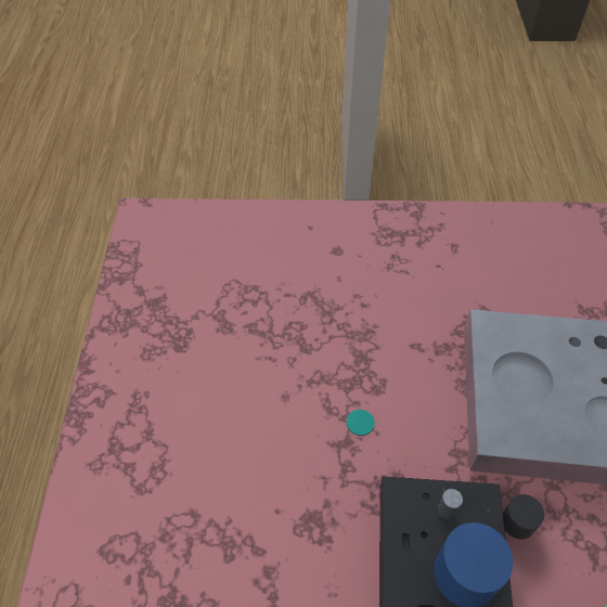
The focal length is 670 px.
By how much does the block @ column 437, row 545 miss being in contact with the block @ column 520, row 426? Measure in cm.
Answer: 1.9 cm.
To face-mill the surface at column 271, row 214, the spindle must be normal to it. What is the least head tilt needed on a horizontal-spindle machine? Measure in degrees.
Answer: 90 deg.
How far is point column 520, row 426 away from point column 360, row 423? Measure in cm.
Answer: 13.5 cm.
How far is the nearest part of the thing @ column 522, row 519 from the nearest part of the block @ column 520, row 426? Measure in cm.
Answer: 2.6 cm.
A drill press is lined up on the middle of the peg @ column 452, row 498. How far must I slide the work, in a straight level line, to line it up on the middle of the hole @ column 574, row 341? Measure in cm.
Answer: 20.1 cm.
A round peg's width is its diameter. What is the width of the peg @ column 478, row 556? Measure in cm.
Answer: 4.7 cm.
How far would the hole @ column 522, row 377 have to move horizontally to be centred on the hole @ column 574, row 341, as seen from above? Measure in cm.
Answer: 6.6 cm.
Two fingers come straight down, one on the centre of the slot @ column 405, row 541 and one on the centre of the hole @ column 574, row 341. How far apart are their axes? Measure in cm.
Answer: 24.2 cm.
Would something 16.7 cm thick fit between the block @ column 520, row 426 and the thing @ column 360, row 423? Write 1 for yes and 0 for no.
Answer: 0
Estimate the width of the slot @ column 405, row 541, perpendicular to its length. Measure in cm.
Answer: 0.6 cm.
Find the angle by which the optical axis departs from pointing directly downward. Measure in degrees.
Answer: 37 deg.
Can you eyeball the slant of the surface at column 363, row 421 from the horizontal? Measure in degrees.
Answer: 0 deg.
